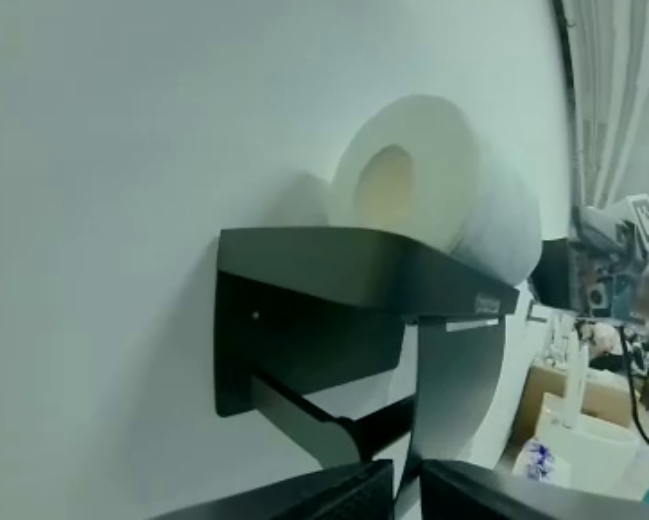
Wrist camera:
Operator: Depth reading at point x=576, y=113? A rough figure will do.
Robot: About 132 centimeters.
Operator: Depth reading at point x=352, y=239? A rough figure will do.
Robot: About 7 centimeters.
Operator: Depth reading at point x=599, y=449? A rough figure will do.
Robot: About 81 centimeters.
